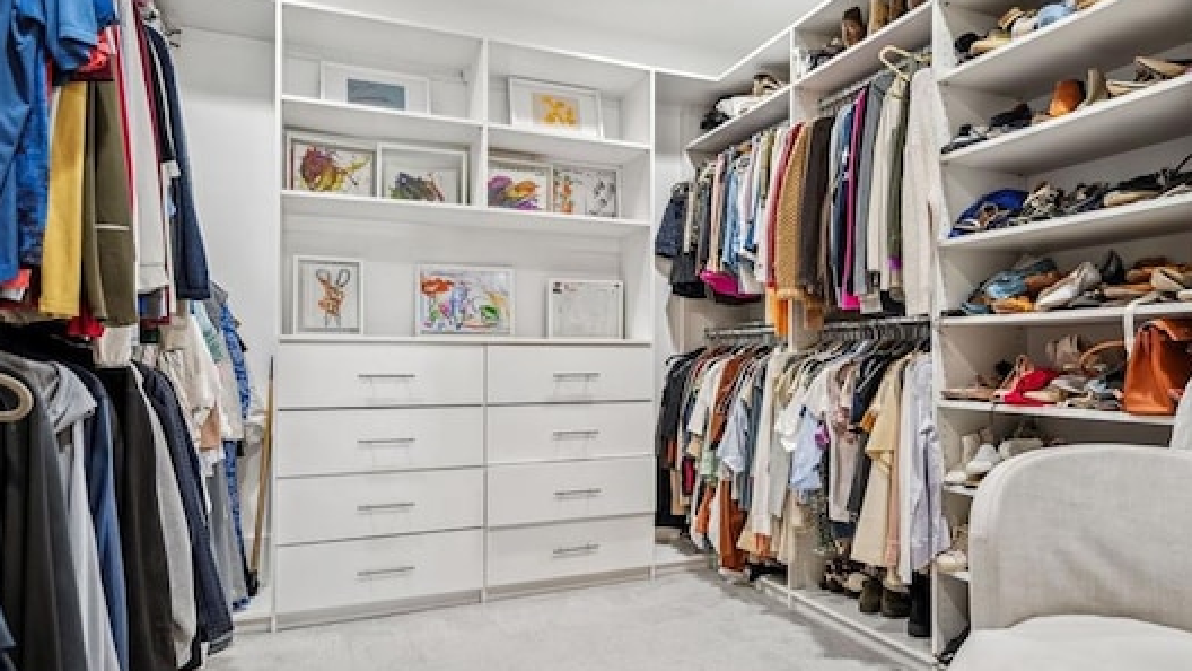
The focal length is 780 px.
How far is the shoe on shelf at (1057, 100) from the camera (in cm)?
216.2
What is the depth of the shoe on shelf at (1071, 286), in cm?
210.4
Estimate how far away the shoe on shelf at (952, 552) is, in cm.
235.7
